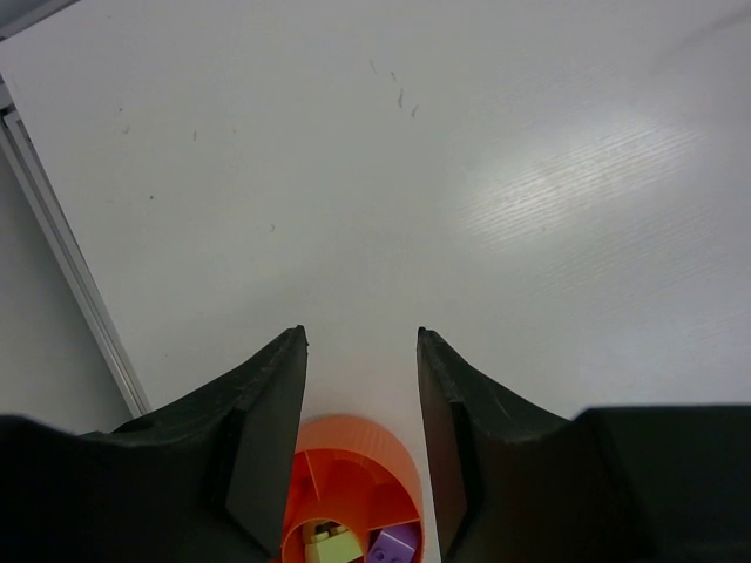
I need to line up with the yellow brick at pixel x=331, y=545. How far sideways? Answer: left: 0.028 m
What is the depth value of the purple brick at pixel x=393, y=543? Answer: 0.362 m
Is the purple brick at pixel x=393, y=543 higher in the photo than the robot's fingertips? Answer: no
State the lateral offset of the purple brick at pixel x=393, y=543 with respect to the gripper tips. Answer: right: 0.018 m
